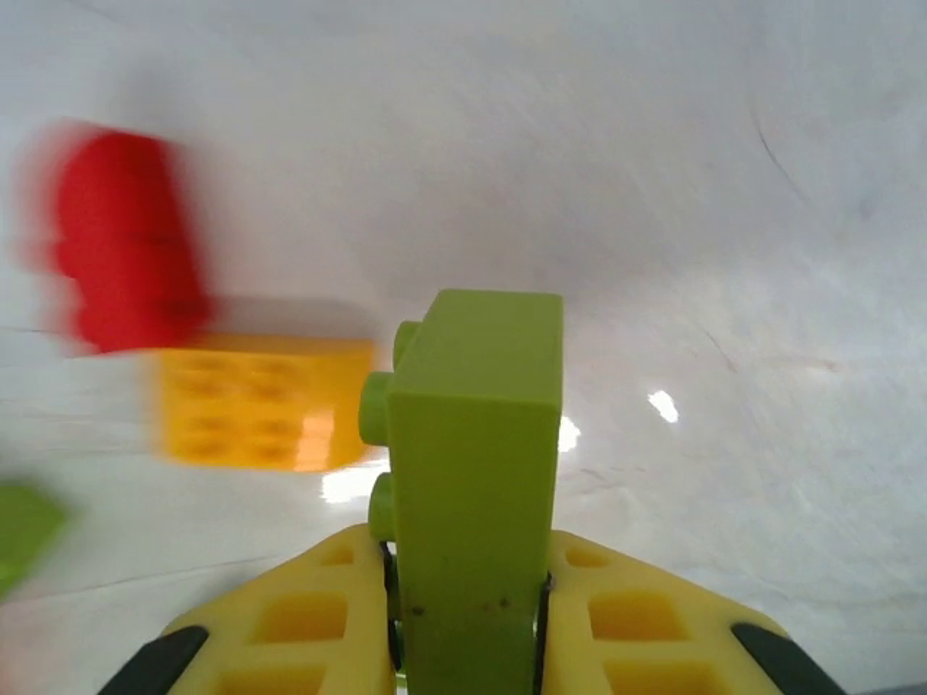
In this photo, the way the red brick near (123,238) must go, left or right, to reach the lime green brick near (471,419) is right.
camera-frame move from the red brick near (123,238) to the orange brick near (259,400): 23 mm to the right, 37 mm down and 20 mm forward
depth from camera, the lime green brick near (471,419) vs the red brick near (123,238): closer
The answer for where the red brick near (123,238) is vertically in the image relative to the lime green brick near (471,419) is up.
